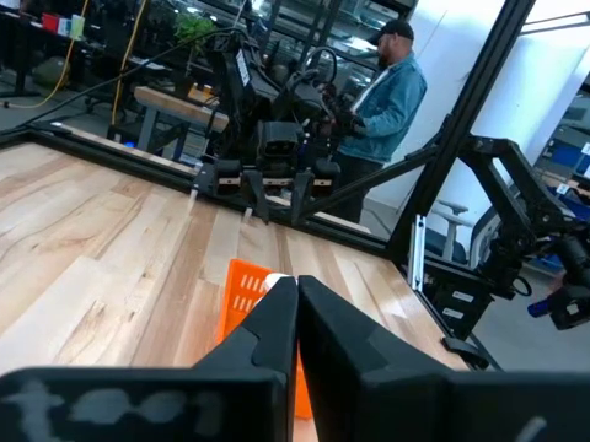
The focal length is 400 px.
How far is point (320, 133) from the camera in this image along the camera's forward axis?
601 millimetres

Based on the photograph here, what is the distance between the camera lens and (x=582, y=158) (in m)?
3.86

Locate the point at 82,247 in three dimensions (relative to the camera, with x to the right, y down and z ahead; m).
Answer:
(-0.249, 0.031, 0.447)

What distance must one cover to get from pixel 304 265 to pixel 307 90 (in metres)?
0.27

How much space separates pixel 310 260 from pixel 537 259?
0.51m

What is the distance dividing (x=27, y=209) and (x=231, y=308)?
29.6cm

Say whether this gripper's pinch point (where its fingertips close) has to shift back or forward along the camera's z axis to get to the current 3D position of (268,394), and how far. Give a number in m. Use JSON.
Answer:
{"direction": "back", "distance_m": 0.073}

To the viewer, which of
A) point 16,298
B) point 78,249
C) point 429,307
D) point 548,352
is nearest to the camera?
point 16,298

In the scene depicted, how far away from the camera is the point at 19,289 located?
0.34m

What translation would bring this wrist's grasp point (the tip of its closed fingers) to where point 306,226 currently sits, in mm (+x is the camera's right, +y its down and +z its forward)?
(20, -10, 685)

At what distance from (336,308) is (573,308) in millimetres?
836

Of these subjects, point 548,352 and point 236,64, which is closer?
point 236,64

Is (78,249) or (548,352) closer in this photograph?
(78,249)

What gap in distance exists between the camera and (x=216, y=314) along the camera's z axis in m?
0.42

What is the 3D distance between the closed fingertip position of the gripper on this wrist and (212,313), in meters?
0.34

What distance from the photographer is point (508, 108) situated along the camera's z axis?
3604 mm

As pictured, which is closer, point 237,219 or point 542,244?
point 237,219

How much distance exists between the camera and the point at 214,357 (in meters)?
0.06

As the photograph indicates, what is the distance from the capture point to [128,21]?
12.290 feet

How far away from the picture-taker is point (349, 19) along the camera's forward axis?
384.2cm

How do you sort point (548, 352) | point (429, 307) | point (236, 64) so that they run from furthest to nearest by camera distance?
point (548, 352), point (236, 64), point (429, 307)

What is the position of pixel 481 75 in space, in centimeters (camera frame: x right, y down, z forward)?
(32.4, -25.5, 72.2)

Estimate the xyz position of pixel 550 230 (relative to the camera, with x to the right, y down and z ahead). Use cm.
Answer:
(48.8, 1.8, 79.8)

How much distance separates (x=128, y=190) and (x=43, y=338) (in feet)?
1.26

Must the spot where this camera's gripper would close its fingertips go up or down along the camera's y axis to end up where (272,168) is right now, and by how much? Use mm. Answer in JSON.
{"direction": "up", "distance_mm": 98}

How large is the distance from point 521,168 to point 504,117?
321.7cm

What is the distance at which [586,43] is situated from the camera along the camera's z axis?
11.172ft
